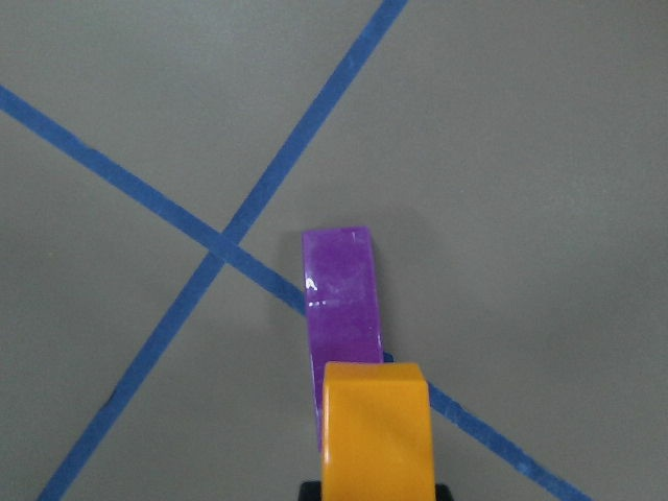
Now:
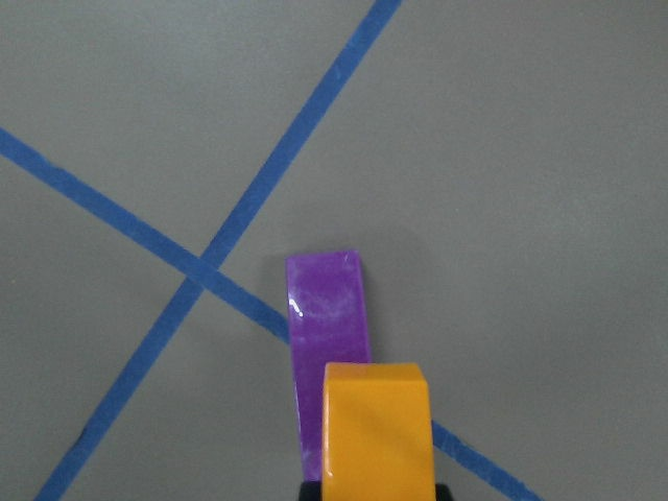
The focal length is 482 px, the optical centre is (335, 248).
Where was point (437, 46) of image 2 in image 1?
[445, 37]
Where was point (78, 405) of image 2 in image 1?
[108, 369]
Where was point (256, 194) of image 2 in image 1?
[274, 175]
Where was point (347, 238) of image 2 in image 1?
[358, 217]
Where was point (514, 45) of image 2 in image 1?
[518, 36]
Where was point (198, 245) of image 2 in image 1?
[220, 222]
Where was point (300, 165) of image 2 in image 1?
[315, 148]
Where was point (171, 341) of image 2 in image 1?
[194, 311]
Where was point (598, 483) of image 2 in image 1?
[592, 450]
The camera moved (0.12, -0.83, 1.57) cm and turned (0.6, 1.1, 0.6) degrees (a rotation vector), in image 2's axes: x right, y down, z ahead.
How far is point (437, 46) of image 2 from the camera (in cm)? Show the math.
In image 1: (445, 37)
Lens distortion: small
Corrected for the turn = (445, 37) rotated by (-0.6, -1.1, -0.6) degrees = (433, 43)
Parallax in x = 433 - 437 = -4 px, too small to triangulate
Depth by eye ≈ 21.7 cm
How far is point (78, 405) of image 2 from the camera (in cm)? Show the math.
In image 1: (108, 369)
Lens distortion: small
Corrected for the turn = (108, 369) rotated by (-0.6, -1.1, -0.6) degrees = (97, 378)
Parallax in y = 378 - 405 = -27 px
Pixels from centre = 378 - 248 = 130 px
Depth = (focal length × move down - pixels from centre × move ahead) / parallax = (482 × (-0.83) - 130 × 1.57) / (-27) = (-400.06 - 204.1) / (-27) = -604.16 / (-27) = 22.4 cm
